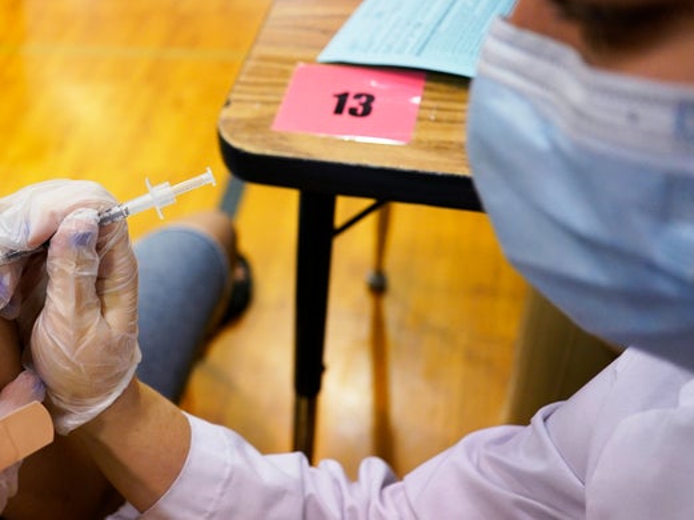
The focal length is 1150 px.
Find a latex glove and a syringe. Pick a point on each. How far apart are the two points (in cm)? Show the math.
Latex glove: at (88, 319), depth ≈ 60.0 cm
Syringe: at (119, 212), depth ≈ 59.6 cm
Difference in the image plane ≈ 5.8 cm
Depth difference = 60.0 - 59.6 = 0.4 cm
Distance = √(difference in the image plane² + depth difference²) = √(5.8² + 0.4²) = 5.8 cm
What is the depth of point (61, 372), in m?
0.604
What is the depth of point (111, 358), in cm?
60.9
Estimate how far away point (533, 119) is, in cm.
46.9
